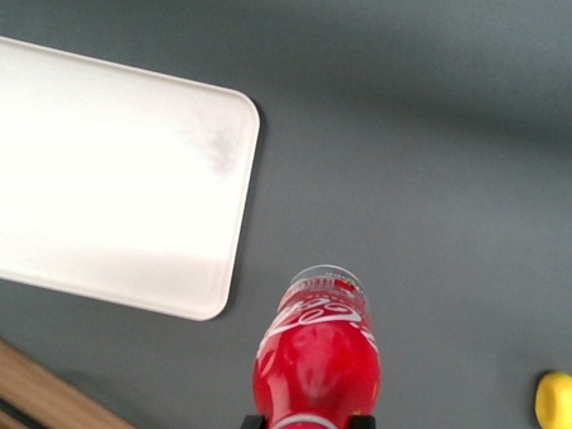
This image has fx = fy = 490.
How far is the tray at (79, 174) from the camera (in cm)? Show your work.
Physical size ≈ 26.9 cm
Edge pixels: (47, 286), (96, 59)
Size in the image = √((96 − 47)² + (286 − 59)²) = 232 px
Distance from the camera = focal length × physical size / size in the image = 490 × 26.9 / 232 = 56.8 cm
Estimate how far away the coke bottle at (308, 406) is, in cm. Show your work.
Physical size ≈ 4.0 cm
Edge pixels: (256, 405), (372, 409)
Size in the image = √((372 − 256)² + (409 − 405)²) = 116 px
Distance from the camera = focal length × physical size / size in the image = 490 × 4.0 / 116 = 16.9 cm
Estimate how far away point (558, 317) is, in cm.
59.6
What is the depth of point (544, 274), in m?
0.585
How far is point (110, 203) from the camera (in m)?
0.565
